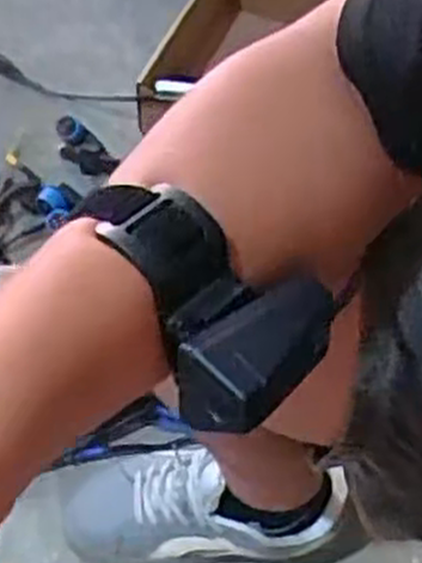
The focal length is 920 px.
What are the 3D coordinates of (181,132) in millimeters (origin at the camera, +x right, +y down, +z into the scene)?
(-11, -55, 347)

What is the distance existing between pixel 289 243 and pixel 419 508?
20.8 centimetres

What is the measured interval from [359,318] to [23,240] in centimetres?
67.1

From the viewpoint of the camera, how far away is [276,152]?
0.356m

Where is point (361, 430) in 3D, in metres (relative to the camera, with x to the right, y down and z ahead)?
(0.076, 0.075, 0.454)

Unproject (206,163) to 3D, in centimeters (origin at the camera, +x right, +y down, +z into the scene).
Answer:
(-0.2, -4.4, 34.9)

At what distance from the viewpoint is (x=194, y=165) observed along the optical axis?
348 mm

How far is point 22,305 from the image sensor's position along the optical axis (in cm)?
29.9

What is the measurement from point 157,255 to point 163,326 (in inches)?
1.03

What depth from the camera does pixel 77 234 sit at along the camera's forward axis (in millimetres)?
319

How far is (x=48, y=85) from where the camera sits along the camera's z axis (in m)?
1.176

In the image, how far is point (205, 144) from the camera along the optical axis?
34.6 centimetres

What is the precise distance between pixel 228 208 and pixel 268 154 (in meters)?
0.025

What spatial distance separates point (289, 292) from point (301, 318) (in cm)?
1.1

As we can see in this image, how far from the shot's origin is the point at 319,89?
0.358m

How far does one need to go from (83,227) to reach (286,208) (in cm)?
8.9

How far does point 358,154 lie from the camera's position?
0.368 meters

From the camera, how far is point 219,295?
323 millimetres
